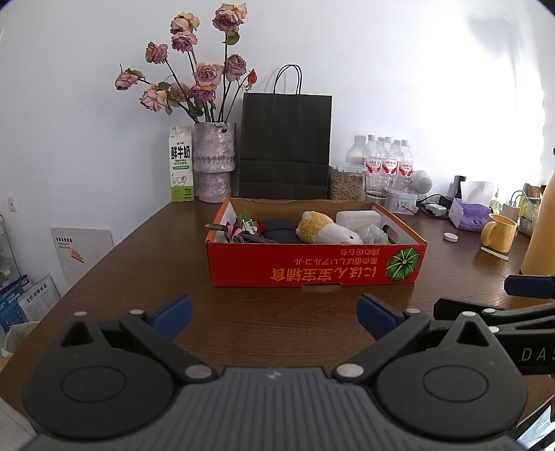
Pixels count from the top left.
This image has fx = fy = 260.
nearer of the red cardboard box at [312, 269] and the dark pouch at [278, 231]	The red cardboard box.
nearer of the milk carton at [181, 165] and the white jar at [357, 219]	The white jar.
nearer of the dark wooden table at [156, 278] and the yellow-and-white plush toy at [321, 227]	The dark wooden table.
